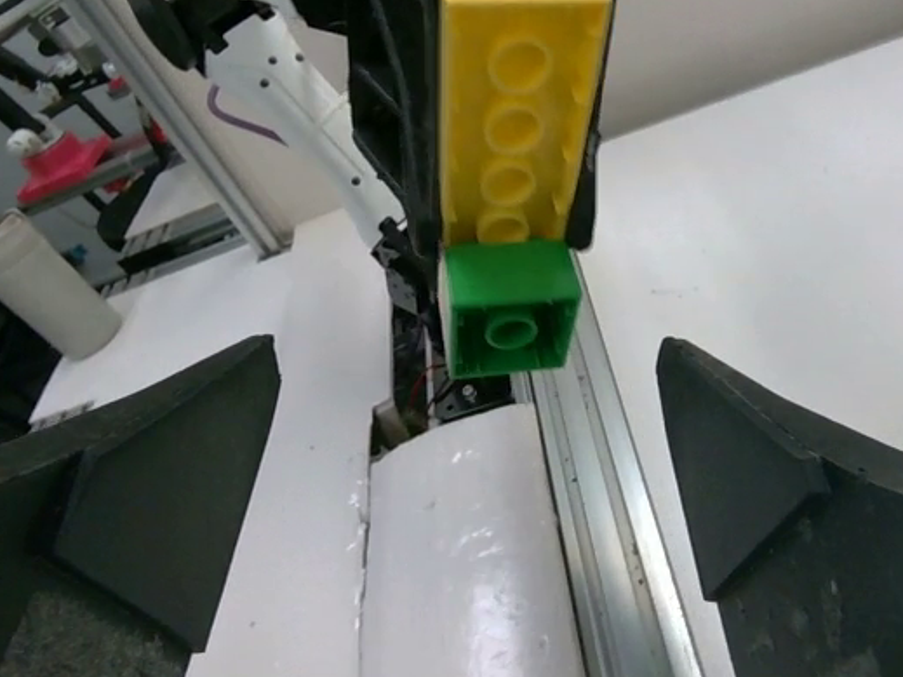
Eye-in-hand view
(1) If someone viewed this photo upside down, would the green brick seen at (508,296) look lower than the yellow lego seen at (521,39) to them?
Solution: No.
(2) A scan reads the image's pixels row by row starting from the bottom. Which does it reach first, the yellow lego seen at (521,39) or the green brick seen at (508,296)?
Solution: The green brick.
